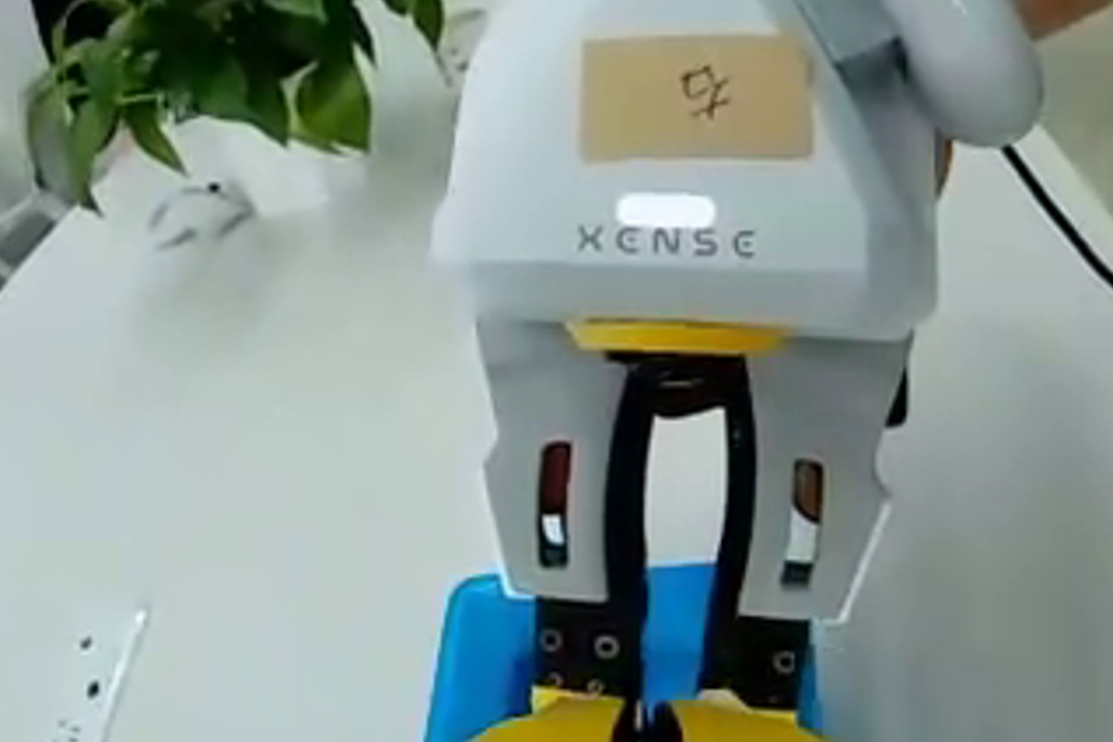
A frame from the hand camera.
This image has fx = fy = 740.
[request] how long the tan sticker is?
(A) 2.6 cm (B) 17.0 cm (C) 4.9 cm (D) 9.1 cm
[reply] A
